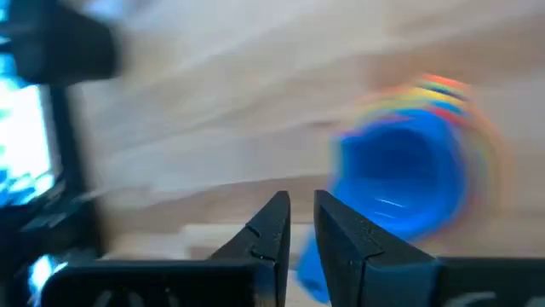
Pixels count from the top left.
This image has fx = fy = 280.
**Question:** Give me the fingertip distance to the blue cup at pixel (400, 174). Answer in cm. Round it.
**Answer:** 6 centimeters.

